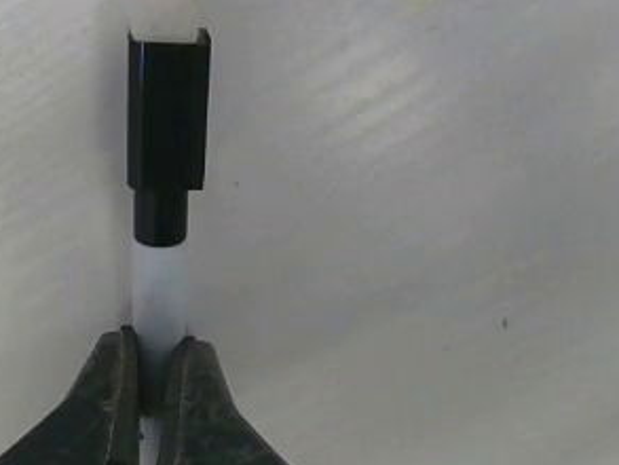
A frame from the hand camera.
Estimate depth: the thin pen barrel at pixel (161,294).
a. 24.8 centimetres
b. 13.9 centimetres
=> b
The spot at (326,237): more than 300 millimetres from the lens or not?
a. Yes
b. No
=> b
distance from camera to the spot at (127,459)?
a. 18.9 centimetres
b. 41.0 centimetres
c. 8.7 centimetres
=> c
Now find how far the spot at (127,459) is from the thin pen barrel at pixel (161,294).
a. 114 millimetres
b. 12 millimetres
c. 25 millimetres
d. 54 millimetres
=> d
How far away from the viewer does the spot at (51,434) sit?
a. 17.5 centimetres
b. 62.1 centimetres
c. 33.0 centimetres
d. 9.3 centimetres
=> d
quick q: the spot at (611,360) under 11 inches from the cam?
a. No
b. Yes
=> b
